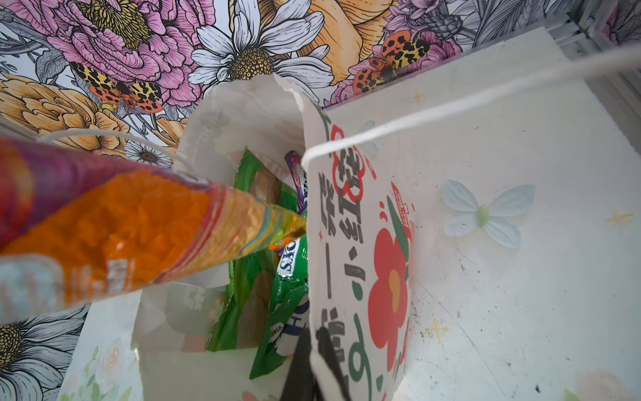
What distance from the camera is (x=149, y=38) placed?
40.8 cm

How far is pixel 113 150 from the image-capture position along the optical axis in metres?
0.656

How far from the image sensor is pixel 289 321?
0.643ft

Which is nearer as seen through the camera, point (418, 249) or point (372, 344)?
point (372, 344)

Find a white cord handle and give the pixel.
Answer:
(451, 104)

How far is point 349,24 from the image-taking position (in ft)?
1.290

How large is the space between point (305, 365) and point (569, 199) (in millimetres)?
380

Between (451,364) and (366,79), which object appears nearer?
(451,364)

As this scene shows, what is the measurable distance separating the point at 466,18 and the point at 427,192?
304 millimetres

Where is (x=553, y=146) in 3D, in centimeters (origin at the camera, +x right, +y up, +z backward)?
(32.0, 8.3, -30.1)

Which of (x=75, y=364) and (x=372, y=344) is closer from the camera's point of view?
(x=372, y=344)

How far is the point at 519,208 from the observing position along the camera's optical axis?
29.2 centimetres

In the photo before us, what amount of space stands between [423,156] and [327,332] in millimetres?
362

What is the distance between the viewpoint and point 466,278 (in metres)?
0.287

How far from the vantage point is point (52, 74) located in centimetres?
46.1

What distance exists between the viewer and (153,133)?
1.968 ft

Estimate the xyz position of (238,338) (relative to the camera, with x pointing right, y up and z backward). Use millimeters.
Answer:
(-67, -104, -199)
